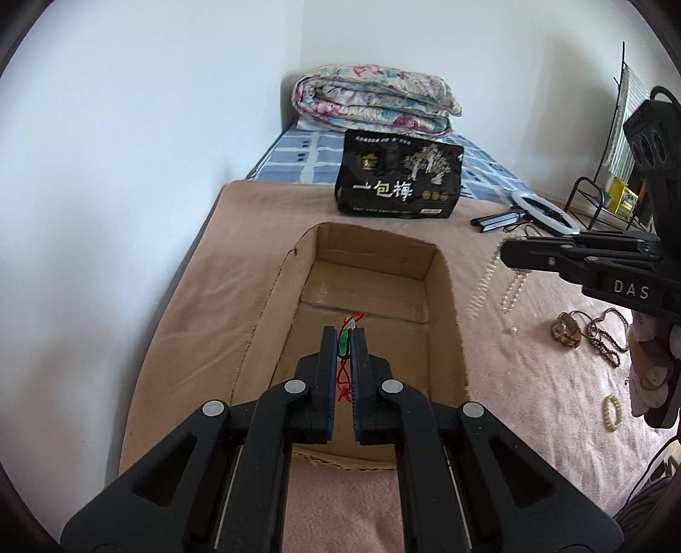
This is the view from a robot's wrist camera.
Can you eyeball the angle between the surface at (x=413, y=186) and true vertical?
About 20°

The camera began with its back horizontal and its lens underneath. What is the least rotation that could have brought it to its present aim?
About 46°

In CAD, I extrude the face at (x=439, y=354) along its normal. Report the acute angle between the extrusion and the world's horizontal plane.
About 9°

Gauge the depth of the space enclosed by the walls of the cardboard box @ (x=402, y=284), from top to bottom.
About 0.05 m

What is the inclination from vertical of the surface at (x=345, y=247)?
About 12°

